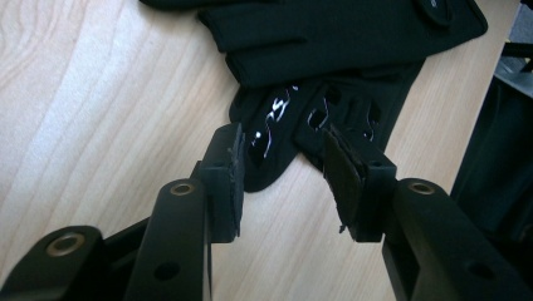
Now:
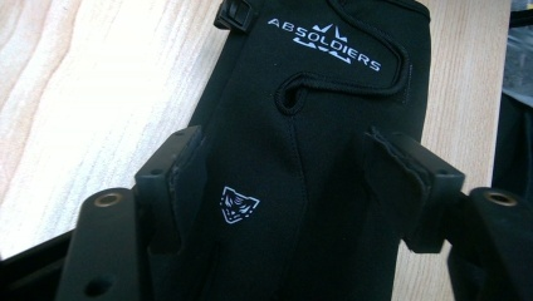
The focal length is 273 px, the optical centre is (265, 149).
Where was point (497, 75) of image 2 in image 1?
[503, 36]
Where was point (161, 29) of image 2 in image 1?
out of view
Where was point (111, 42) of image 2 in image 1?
out of view
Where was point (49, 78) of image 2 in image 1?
out of view
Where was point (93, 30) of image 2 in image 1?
out of view
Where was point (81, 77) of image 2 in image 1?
out of view
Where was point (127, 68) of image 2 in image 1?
out of view
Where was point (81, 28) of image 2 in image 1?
out of view
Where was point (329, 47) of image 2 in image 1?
out of view
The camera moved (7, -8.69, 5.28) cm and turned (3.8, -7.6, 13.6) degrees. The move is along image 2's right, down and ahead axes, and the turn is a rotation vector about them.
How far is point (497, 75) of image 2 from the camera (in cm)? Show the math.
Match in image 1: (503, 36)
Lens distortion: small
Without the rotation = (503, 36) rotated by (-3.8, 7.6, -13.6) degrees = (528, -18)
Disparity in y = -18 - 75 = -93 px
Pixels from centre = -18 - 149 = -167 px
Depth = (focal length · move down - pixels from centre · move ahead) / disparity = (273 · (-8.69) - (-167) · 5.28) / (-93) = (-2372.37 - (-881.76)) / (-93) = -1490.61 / (-93) = 16.0 cm
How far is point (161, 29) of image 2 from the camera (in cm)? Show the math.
Match in image 1: out of view, so can't triangulate
Estimated depth ≈ 14.2 cm
